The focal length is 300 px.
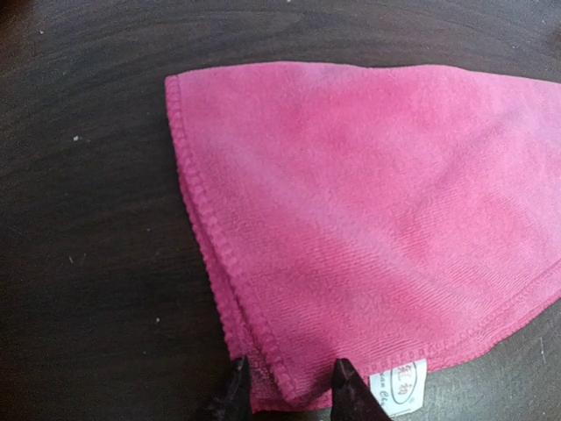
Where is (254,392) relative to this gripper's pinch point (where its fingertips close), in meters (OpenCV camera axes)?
(-0.013, 0.010, 0.001)

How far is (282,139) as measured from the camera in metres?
0.114

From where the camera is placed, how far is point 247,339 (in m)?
0.098

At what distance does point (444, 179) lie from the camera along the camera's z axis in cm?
12.2

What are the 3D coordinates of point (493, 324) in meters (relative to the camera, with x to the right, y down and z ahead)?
(0.098, 0.050, 0.111)

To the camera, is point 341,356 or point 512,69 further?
point 512,69

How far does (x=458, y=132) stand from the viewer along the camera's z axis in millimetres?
130

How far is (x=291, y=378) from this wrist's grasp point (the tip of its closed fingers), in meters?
0.003

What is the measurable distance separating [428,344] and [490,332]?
0.039 meters

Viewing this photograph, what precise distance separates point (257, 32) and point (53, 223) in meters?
0.137

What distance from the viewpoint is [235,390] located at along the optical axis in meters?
0.070

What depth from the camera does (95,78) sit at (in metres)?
0.117

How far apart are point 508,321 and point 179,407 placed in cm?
15.4

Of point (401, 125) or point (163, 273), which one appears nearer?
point (163, 273)

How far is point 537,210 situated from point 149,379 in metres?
0.213

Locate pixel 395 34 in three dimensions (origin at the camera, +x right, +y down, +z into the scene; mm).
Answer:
(68, -117, 153)

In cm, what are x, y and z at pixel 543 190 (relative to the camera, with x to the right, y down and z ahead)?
(15.9, -1.8, 13.5)

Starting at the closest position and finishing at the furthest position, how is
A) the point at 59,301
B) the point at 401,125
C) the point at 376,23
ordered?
the point at 59,301
the point at 401,125
the point at 376,23

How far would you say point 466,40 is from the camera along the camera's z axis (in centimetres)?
16.8

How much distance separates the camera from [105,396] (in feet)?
0.282

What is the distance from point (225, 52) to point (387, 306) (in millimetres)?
138

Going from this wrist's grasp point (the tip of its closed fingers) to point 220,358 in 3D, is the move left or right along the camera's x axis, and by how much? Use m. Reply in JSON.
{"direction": "left", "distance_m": 0.026}

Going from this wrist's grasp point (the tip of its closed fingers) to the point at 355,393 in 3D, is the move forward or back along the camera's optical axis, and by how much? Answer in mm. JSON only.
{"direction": "back", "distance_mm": 25}

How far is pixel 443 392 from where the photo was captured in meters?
0.105

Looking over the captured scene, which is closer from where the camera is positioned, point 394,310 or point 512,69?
point 394,310

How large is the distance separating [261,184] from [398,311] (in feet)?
0.233

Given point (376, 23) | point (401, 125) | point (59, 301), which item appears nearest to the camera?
point (59, 301)
